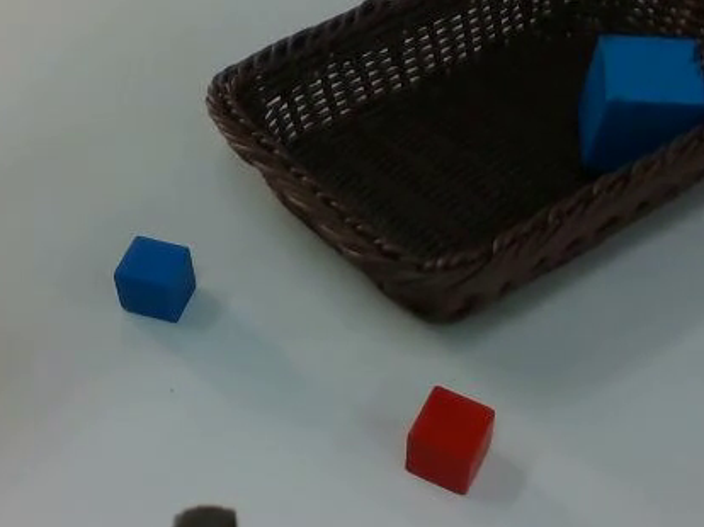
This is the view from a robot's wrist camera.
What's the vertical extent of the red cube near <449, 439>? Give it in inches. 1.2 inches.
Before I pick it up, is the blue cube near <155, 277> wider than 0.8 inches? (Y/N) Y.
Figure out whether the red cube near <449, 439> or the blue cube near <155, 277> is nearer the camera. The red cube.
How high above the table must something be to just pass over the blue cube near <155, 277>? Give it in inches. 1.1 inches.
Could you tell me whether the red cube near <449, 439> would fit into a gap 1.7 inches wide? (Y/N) Y.
